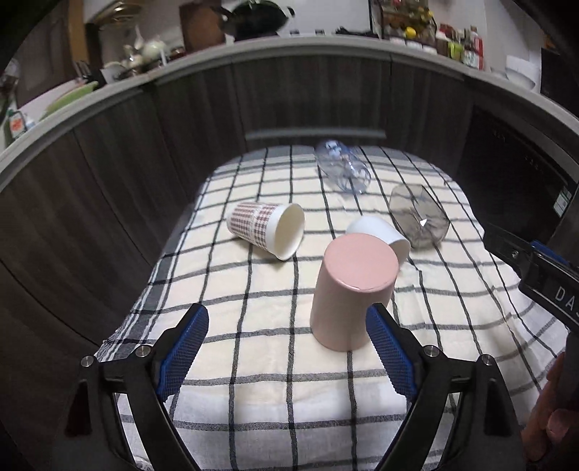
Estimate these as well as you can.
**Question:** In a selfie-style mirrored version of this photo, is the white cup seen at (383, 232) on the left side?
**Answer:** yes

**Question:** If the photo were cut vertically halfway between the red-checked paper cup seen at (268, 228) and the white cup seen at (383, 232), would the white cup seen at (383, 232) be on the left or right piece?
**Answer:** right

